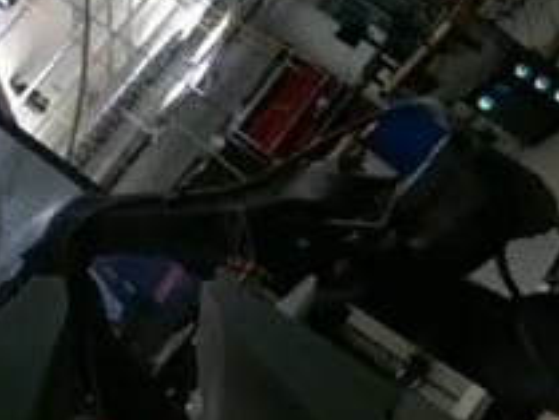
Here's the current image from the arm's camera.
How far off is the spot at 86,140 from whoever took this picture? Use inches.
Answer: About 212.5 inches.
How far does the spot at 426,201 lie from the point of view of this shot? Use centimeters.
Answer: About 56.9 centimeters.
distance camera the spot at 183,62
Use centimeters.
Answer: About 553.6 centimeters.
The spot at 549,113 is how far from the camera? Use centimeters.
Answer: About 502.8 centimeters.
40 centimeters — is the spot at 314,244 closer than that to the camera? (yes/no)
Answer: No.
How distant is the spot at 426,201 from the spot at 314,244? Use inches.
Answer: About 2.9 inches.
